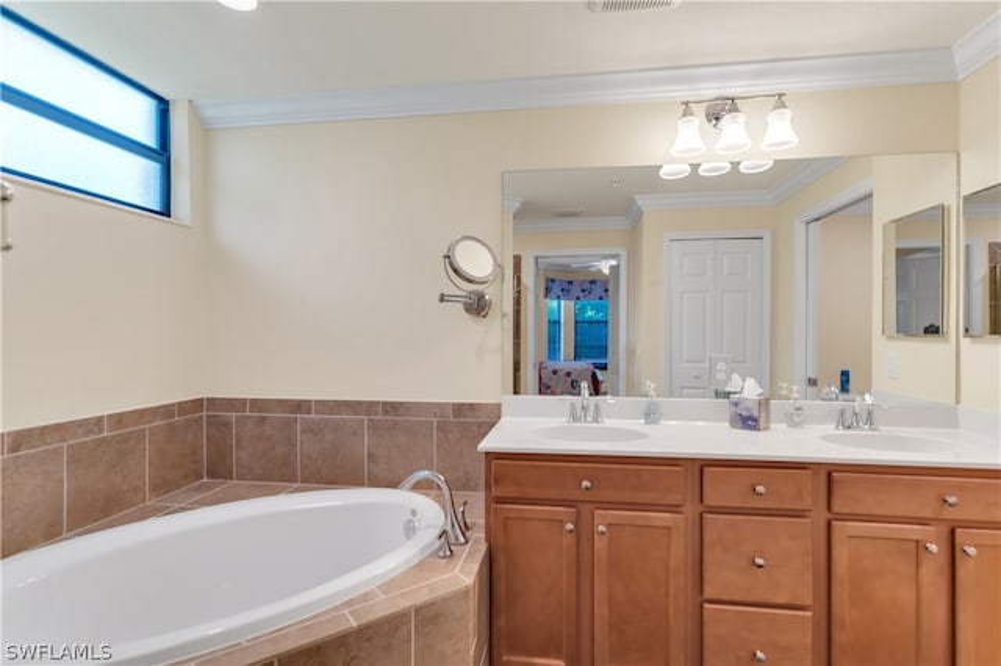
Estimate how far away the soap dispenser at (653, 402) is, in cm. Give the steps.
Edges: (651, 381), (651, 424)
Actual size ~ 19.2 cm
Size in the image = 424 - 381 = 43 px
Focal length ~ 470 px
Depth = focal length * actual size / size in the image = 470 * 19.2 / 43 = 209.9 cm
